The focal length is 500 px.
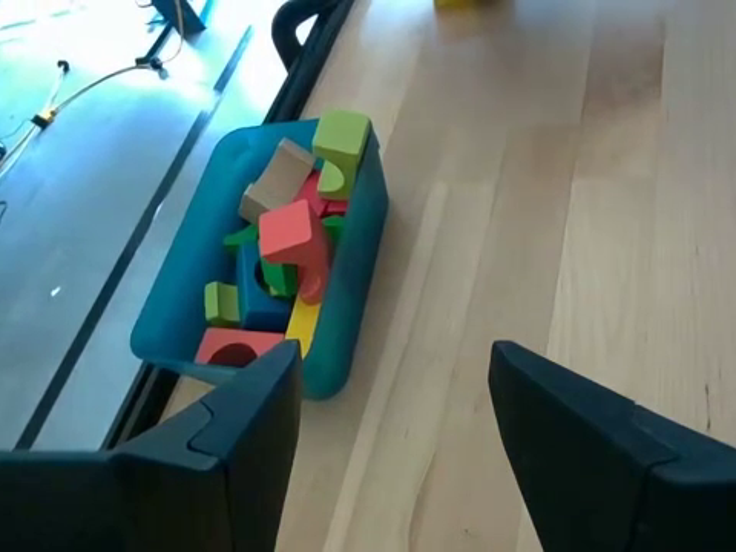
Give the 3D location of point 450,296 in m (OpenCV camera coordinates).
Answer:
(0.051, 0.013, 0.318)

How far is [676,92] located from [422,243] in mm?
196

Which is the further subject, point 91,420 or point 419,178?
point 91,420

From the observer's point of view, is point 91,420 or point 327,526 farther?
point 91,420

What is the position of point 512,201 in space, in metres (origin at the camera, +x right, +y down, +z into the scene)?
(0.097, -0.050, 0.339)

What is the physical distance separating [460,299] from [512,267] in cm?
3.8

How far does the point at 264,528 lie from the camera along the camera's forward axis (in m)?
0.077

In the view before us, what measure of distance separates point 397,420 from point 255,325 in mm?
111

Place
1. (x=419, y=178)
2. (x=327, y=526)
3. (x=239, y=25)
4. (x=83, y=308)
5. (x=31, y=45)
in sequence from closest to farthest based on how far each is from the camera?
(x=327, y=526) < (x=419, y=178) < (x=83, y=308) < (x=239, y=25) < (x=31, y=45)

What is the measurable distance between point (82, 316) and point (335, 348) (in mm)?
1767

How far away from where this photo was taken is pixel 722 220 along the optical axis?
28.8 cm

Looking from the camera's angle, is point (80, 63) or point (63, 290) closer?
point (63, 290)

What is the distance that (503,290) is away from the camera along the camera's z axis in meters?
0.308

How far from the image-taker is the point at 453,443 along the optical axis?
271 millimetres

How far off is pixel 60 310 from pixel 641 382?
6.586 feet

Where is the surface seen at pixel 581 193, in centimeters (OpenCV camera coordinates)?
(13.6, -5.2, 32.5)

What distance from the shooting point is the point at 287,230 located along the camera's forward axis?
263mm

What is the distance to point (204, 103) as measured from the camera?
7.163ft

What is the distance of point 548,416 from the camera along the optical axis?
81 mm

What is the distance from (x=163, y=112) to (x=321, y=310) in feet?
7.660

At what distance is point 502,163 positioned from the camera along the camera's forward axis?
1.178 feet

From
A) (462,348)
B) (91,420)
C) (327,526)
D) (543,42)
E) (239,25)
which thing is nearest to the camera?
(327,526)

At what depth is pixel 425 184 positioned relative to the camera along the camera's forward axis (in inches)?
14.60
